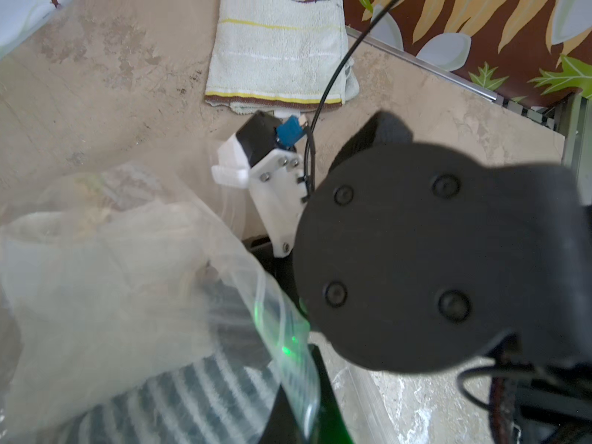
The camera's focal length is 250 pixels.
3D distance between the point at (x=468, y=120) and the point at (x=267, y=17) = 30.4 centimetres
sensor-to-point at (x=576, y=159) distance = 31.1 centimetres
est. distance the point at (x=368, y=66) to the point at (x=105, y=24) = 37.9 centimetres
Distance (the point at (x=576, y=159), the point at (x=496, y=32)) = 19.6 centimetres
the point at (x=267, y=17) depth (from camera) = 33.7 centimetres
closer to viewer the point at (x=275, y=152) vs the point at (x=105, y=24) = The point at (x=275, y=152)
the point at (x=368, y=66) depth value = 35.1 centimetres
